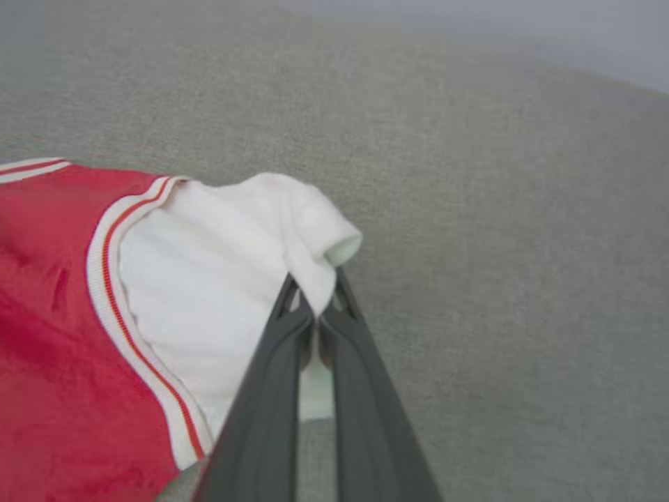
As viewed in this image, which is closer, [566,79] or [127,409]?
[127,409]

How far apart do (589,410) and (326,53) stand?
0.917ft

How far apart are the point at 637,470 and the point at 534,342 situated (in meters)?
0.086

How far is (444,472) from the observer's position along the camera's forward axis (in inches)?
6.83

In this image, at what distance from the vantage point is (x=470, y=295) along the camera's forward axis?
7.77 inches

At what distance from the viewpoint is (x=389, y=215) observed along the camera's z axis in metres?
0.206

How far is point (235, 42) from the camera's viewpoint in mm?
243

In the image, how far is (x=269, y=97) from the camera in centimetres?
22.7

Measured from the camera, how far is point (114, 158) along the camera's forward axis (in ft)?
0.664

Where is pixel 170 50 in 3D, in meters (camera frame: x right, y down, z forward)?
(-0.120, -0.147, 0.236)

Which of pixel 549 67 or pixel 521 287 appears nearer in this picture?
pixel 521 287

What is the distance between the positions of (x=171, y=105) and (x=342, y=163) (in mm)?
122

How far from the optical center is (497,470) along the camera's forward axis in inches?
6.94

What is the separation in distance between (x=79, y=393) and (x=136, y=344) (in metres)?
0.038

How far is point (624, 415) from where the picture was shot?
19.0 centimetres

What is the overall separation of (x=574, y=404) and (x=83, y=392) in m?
0.254

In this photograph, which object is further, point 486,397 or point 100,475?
point 486,397

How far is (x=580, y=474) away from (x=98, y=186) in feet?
1.005

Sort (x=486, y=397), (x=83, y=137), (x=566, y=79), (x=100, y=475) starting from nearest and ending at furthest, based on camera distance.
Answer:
(x=100, y=475)
(x=486, y=397)
(x=83, y=137)
(x=566, y=79)

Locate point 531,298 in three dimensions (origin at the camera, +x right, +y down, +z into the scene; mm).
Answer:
(113, 27, 201)

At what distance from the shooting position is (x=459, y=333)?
0.191 meters

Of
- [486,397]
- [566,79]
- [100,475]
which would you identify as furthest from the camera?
[566,79]

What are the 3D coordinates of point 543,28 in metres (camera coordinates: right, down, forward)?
(0.236, -0.251, 0.384)
